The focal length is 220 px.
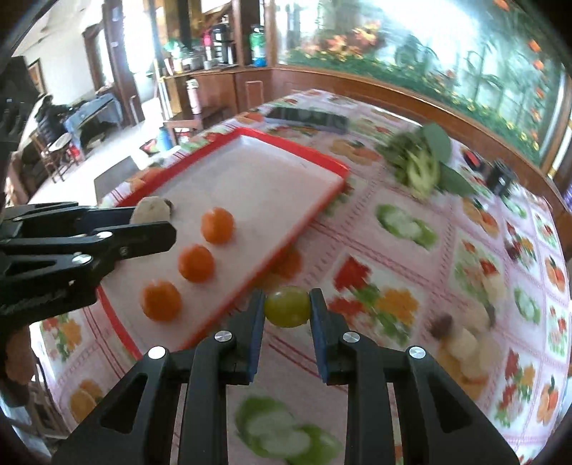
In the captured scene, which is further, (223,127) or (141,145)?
(141,145)

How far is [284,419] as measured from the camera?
12.1cm

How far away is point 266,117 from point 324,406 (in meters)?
0.45

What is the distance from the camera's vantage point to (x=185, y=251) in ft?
0.58

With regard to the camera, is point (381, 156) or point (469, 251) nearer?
point (469, 251)

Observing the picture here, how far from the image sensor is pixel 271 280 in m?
0.19

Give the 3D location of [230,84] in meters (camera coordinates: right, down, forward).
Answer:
(-0.344, -0.981, 1.122)

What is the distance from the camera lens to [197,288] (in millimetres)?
184

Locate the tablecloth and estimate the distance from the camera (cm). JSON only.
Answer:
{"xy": [393, 258], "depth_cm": 20.4}

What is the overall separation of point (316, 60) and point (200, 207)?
48.79 inches

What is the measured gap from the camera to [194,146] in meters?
0.33

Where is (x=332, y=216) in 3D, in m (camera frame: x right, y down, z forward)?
(0.053, -0.024, 0.239)

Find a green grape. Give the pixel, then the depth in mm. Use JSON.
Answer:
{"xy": [287, 306], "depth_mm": 107}

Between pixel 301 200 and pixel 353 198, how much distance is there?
0.07m

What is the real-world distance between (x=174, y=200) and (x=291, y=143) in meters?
0.17

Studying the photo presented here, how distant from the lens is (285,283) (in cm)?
19.1

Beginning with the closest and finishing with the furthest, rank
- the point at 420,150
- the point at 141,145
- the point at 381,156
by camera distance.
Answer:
the point at 420,150 < the point at 381,156 < the point at 141,145

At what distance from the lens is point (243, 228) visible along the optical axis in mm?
227

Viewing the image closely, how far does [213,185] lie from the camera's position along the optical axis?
0.27 m
